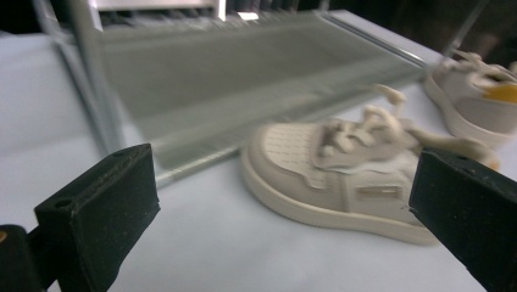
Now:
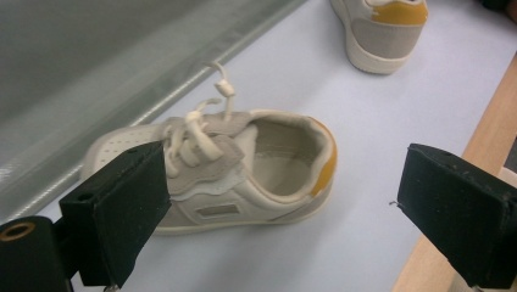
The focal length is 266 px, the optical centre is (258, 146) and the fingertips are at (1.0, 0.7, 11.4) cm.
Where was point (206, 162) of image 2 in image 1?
[382, 143]
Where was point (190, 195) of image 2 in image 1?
[358, 170]
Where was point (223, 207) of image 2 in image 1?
[386, 189]
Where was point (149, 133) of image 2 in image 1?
[307, 130]
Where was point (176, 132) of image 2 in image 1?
[347, 124]
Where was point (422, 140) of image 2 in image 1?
out of view
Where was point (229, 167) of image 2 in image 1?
[401, 151]
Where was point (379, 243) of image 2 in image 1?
out of view
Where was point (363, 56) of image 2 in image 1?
[468, 128]
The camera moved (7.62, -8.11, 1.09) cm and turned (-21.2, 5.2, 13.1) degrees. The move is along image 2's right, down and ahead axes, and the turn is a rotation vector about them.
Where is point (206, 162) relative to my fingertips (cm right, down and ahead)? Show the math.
In image 1: (382, 143)
Lens distortion: small
With the camera's turn undone = (382, 143) rotated by (21.2, -5.2, -13.1) degrees = (348, 14)
Shift in y = 14 - 162 = -148 px
Pixels from centre = 14 - 146 = -132 px
Depth = (focal length · move down - pixels from centre · move ahead) / shift = (266 · (-8.11) - (-132) · 1.09) / (-148) = (-2157.26 - (-143.88)) / (-148) = -2013.38 / (-148) = 13.6 cm
Right of the camera = (x - centre x) · depth / focal length = (206 - 258) · 13.6 / 266 = -2.7 cm
Down from the camera = (y - centre y) · depth / focal length = (162 - 146) · 13.6 / 266 = 0.8 cm
Offset = (right, down, depth) - fingertips = (-2.7, 0.8, 13.6) - (1.0, 0.7, 11.4) = (-3.7, 0.1, 2.2) cm
Would closing now pinch that exact spot? no
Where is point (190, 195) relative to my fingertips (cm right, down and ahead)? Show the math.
In image 1: (358, 170)
Lens distortion: small
With the camera's turn undone = (358, 170) rotated by (21.2, -5.2, -13.1) degrees = (327, 49)
Shift in y = 49 - 195 = -146 px
Pixels from centre = 49 - 146 = -97 px
Depth = (focal length · move down - pixels from centre · move ahead) / shift = (266 · (-8.11) - (-97) · 1.09) / (-146) = (-2157.26 - (-105.73)) / (-146) = -2051.53 / (-146) = 14.1 cm
Right of the camera = (x - centre x) · depth / focal length = (190 - 258) · 14.1 / 266 = -3.6 cm
Down from the camera = (y - centre y) · depth / focal length = (195 - 146) · 14.1 / 266 = 2.6 cm
Offset = (right, down, depth) - fingertips = (-3.6, 2.6, 14.1) - (1.0, 0.7, 11.4) = (-4.6, 1.9, 2.7) cm
Would closing now pinch that exact spot? no
